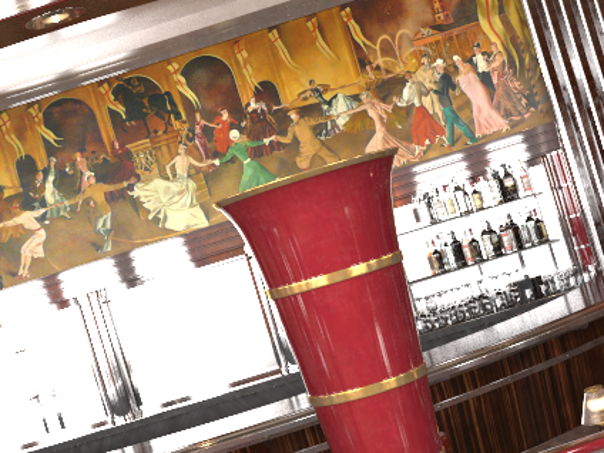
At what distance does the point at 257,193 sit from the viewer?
7.83 feet

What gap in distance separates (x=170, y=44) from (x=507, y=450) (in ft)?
13.8

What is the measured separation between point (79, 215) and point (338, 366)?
24.7ft

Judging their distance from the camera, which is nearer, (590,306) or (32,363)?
(590,306)

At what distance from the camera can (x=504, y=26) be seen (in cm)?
978

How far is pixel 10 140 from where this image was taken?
9718 mm

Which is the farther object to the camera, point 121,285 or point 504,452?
point 121,285

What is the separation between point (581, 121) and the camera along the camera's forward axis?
9614 mm

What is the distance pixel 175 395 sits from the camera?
9.91 meters

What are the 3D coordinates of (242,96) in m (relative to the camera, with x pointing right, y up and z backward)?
(-0.46, 1.00, -9.74)

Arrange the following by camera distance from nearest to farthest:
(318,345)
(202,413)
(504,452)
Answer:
(318,345), (504,452), (202,413)

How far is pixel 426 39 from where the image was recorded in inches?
385

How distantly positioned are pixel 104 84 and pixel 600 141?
3771 mm

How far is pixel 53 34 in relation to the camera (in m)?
8.88

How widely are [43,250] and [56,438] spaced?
1.50m

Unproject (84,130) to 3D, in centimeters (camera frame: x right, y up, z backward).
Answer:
(-168, 74, -973)

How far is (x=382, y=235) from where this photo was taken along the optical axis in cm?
245

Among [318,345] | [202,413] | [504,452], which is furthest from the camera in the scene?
[202,413]

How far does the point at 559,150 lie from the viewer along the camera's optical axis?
9769 mm

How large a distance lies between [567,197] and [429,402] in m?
7.51

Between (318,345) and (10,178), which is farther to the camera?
(10,178)

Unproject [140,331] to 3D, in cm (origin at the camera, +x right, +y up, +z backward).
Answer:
(-128, -83, -991)

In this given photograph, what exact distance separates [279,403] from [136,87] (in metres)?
3.46
